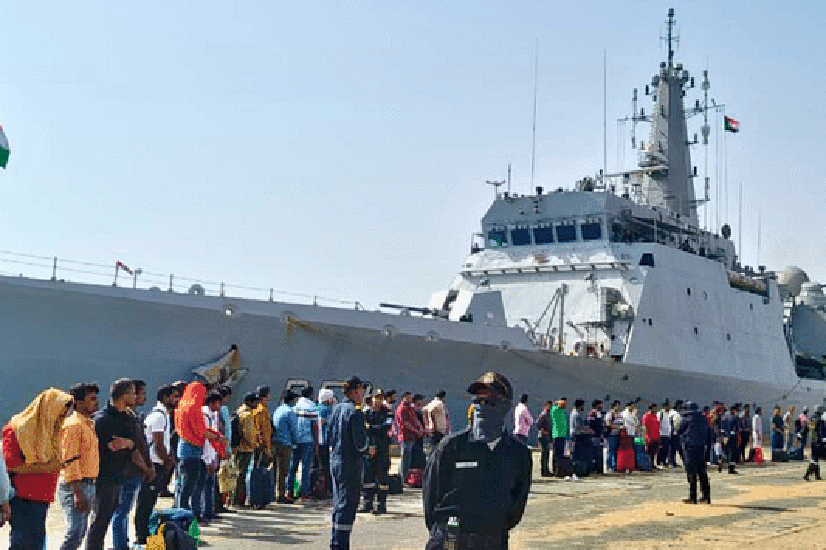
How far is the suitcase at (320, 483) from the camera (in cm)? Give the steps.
Opposite edges: (321, 470), (321, 500)
Actual size ~ 37.9 cm
Size in the image = 500 - 470 = 30 px
Focal length ~ 940 px
Depth = focal length * actual size / size in the image = 940 * 37.9 / 30 = 1187.5 cm
